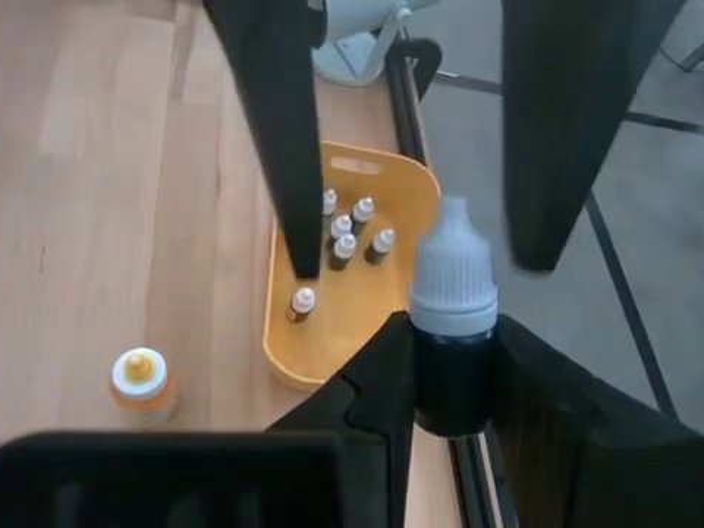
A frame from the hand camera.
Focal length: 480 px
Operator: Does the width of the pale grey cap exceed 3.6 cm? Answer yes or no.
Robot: no
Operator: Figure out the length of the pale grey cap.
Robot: 2.8 cm
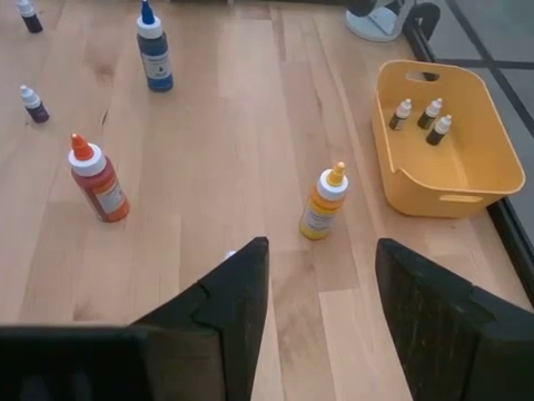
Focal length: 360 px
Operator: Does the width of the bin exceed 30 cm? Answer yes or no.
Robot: no
